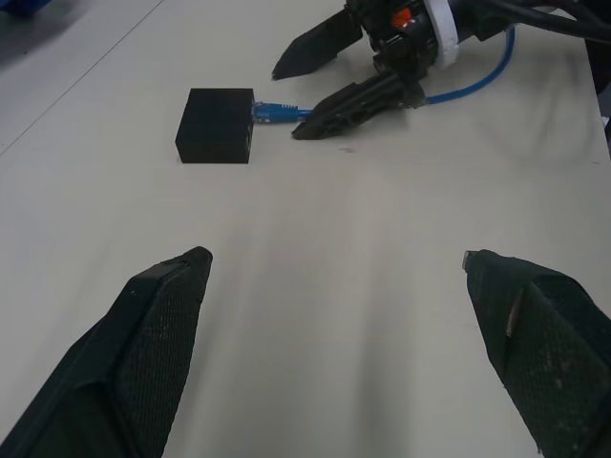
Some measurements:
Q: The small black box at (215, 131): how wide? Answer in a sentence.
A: To grasp the small black box at (215, 131), the gripper must open about 4.6 centimetres.
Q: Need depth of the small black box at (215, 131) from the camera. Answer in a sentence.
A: From the lens, the small black box at (215, 131) is about 23.4 centimetres away.
